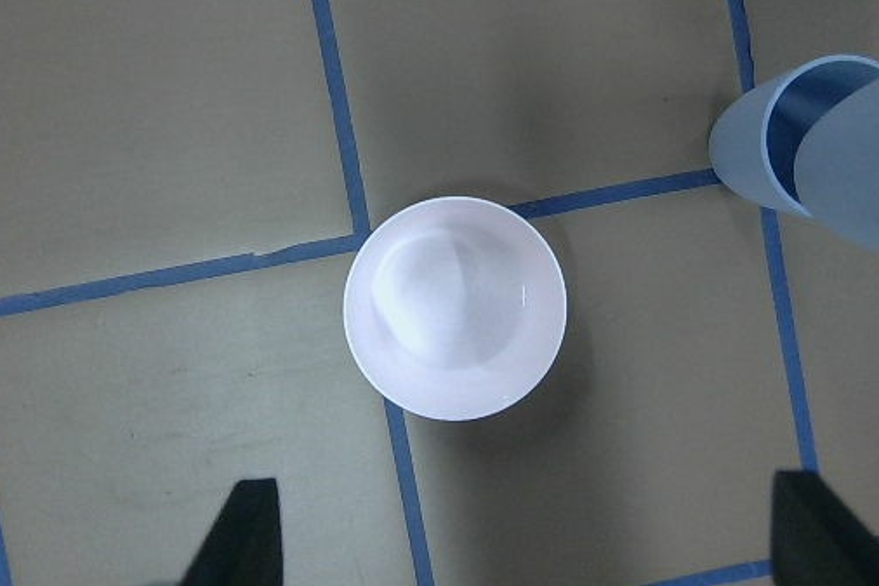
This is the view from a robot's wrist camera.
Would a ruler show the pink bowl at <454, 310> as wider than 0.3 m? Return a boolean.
False
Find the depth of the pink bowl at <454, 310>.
~47.2 cm.
